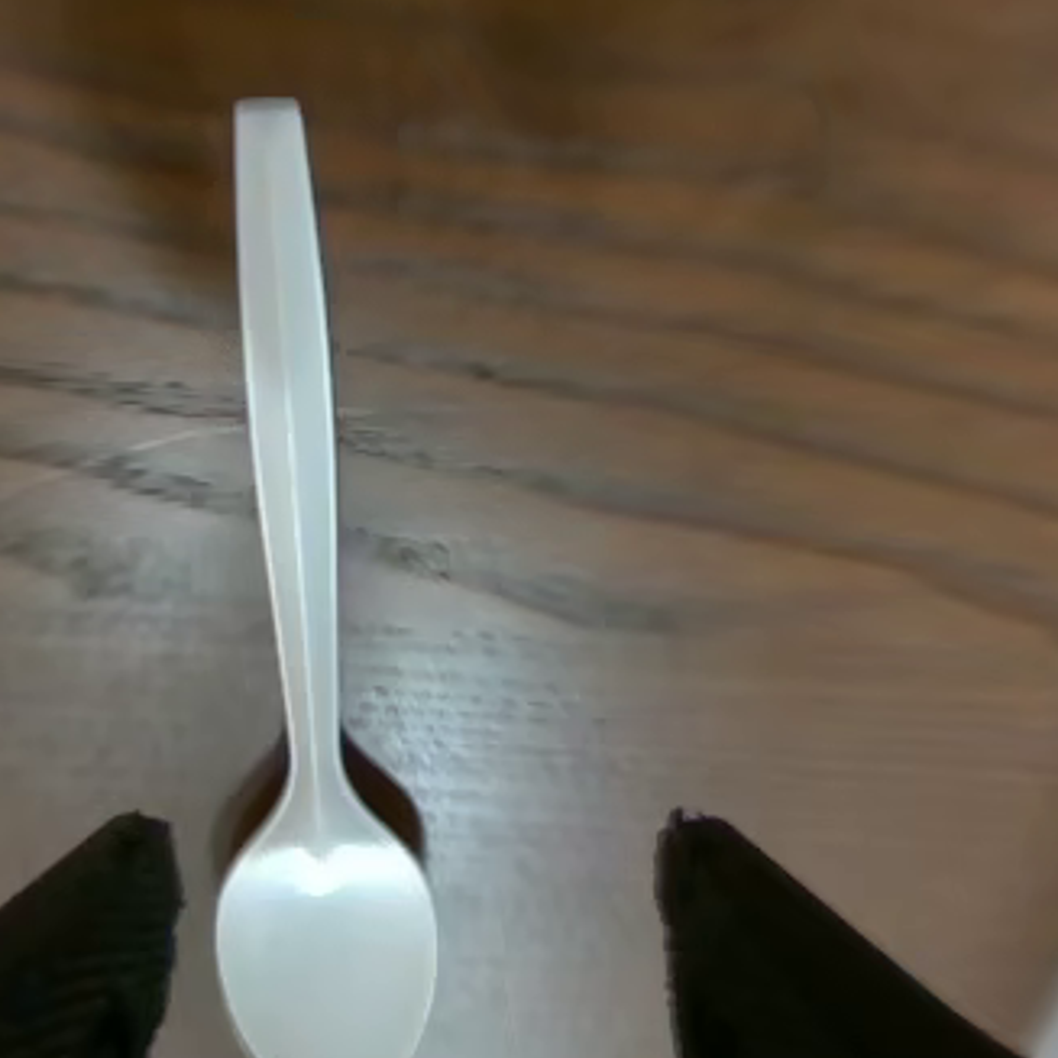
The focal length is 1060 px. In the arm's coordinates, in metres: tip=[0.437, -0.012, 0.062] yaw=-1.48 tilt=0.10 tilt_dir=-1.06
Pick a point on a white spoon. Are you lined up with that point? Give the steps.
White spoon: pixel (321, 901)
Spot straight below the gripper: (357, 540)
Gap right in the picture ≈ -0.007 m
Gap up in the picture ≈ -0.067 m
Picture right, in the arm's axes = (cos(yaw), sin(yaw)) = (cos(-1.48), sin(-1.48)) = (0.091, -0.996)
Picture up, in the arm's axes = (-sin(yaw), cos(yaw)) = (0.996, 0.091)
Move = gap right × picture right + gap up × picture up = -0.007 × (0.091, -0.996) + (-0.067) × (0.996, 0.091) = (-0.067, 0.001) m
New position = tip + move = (0.437, -0.012) + (-0.067, 0.001) = (0.370, -0.011) m
Length of the move = √((-0.067)² + 0.001²) = 0.067 m
Lined up (within 0.02 m)? 0.067 ≥ 0.02, so no
